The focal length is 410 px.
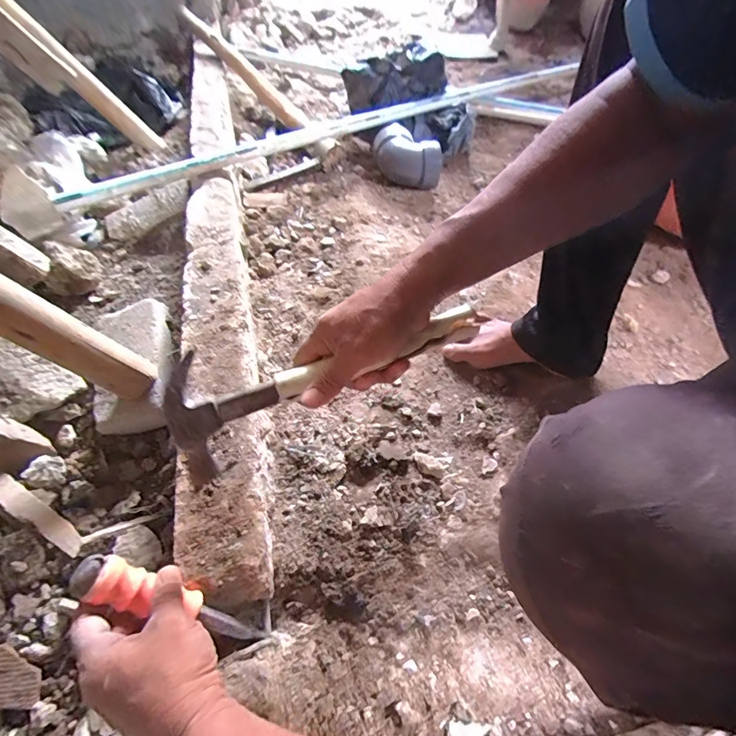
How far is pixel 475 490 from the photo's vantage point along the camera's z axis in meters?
0.521

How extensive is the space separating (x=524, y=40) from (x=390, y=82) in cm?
75.1

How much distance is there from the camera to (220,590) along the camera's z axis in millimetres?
374

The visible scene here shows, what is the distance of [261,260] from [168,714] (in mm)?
617

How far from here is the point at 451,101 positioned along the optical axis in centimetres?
96.1

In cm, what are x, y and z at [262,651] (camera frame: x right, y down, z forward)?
(-9.7, 26.0, 37.3)

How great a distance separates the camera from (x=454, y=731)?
37.7cm

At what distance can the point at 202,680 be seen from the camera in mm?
267

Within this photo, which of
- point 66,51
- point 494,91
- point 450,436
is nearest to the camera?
point 450,436

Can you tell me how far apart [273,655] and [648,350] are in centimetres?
69.0

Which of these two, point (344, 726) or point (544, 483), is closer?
point (544, 483)

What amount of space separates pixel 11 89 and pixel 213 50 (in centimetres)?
51.6

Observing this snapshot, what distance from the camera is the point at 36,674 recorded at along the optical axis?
406 mm

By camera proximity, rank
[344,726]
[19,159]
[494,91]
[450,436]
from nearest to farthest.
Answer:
1. [344,726]
2. [450,436]
3. [19,159]
4. [494,91]

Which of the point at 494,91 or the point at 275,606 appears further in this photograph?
the point at 494,91

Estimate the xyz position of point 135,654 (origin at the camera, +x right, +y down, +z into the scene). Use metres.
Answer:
(-0.154, 0.190, 0.269)

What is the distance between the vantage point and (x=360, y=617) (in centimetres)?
41.9

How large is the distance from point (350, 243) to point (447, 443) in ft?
1.414

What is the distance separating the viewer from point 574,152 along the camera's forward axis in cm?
30.5

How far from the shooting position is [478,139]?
3.373 feet

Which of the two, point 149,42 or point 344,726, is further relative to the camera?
point 149,42

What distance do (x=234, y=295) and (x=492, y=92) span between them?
949 millimetres

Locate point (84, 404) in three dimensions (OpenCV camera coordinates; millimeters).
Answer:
(-396, 51, 567)
